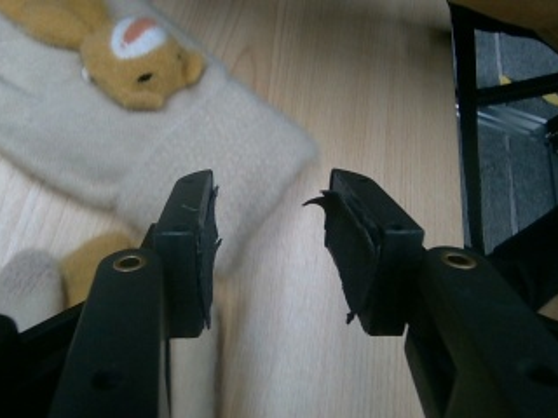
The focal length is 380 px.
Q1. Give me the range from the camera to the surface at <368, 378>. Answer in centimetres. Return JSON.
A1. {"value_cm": 14.8}

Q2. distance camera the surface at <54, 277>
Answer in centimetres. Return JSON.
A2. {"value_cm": 13.1}

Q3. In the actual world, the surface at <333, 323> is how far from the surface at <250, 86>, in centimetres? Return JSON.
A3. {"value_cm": 11.8}

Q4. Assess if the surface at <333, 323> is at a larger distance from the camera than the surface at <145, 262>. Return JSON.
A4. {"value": true}

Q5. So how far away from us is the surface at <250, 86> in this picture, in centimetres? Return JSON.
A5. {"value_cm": 18.8}

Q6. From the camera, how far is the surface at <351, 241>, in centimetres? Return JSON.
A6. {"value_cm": 9.5}

